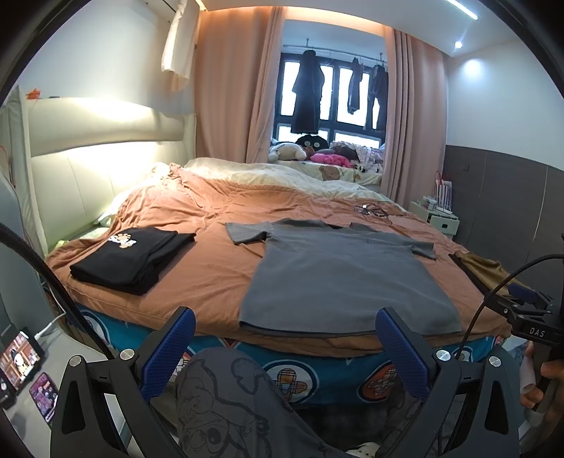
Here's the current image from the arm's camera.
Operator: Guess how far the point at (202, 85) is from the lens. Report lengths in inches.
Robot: Approximately 59.8 in
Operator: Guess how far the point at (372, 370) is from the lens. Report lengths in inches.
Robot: Approximately 14.4 in
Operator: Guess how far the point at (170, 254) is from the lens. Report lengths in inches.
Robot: Approximately 20.7 in
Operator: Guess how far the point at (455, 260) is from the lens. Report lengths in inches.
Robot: Approximately 27.0 in
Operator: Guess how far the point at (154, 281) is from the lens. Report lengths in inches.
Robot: Approximately 17.0 in
